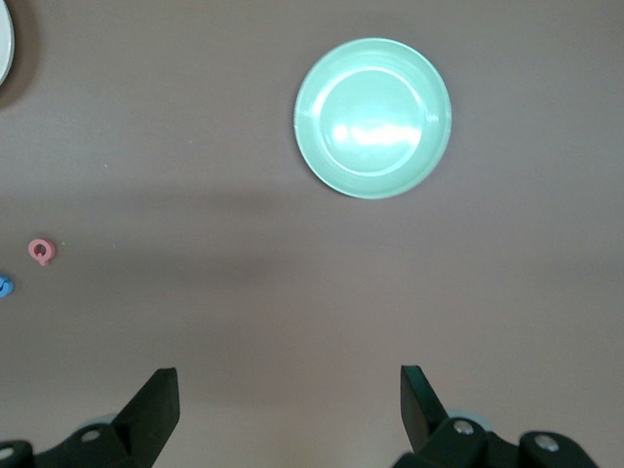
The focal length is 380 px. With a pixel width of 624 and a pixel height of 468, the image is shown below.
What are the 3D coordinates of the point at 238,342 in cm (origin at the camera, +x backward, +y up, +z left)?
(-56.1, -16.0, 11.3)

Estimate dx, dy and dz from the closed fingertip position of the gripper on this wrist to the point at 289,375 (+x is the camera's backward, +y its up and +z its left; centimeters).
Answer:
(-40.6, -15.3, 2.8)

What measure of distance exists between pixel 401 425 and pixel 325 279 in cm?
26.3

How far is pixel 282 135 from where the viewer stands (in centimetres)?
50.7

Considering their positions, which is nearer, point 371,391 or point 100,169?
point 100,169

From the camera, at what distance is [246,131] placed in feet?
1.664

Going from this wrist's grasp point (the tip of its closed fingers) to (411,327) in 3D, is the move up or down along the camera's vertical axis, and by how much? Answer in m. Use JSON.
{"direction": "down", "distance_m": 0.074}

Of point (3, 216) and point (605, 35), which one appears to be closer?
point (605, 35)

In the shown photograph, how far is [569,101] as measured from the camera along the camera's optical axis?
0.491m

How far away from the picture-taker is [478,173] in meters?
0.510

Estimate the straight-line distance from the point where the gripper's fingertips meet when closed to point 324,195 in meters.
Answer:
0.374

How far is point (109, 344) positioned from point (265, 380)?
242 millimetres

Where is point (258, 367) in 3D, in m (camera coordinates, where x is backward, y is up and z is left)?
(-0.568, -0.198, 0.084)

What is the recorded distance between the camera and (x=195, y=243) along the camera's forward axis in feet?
1.757

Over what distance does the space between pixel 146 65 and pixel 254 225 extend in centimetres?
25.4

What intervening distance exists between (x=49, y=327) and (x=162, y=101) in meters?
0.378

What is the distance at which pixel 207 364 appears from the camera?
569 millimetres

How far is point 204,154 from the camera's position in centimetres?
51.3

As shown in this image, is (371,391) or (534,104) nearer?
(534,104)

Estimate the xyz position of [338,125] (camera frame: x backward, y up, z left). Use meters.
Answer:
(-0.501, 0.147, -0.032)

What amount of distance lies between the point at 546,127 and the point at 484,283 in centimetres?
22.6

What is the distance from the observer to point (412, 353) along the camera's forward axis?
55.8 centimetres

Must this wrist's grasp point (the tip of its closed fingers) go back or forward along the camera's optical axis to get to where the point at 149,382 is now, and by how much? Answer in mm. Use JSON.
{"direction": "back", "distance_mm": 30}

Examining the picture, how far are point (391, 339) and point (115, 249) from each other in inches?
16.59

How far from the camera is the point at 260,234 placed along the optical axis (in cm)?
53.1
